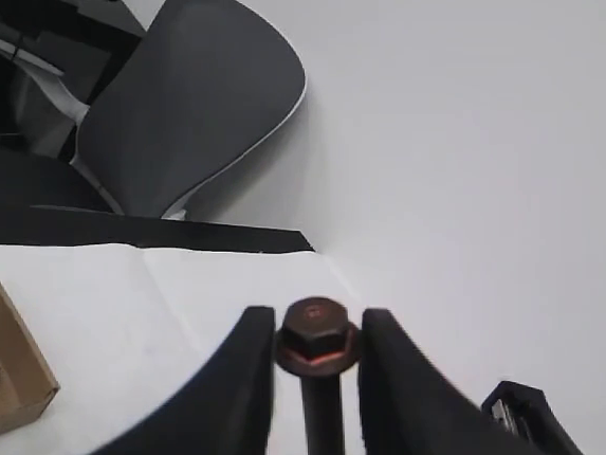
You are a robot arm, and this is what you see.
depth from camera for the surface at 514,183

77.0 cm

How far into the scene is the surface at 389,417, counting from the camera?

8.6 cm

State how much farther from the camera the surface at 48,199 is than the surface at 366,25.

22.4 cm

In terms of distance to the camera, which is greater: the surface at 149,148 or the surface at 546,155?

The surface at 149,148

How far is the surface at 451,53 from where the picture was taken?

82.1 cm

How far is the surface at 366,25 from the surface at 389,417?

92.4 cm

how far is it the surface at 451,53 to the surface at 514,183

23.2 cm

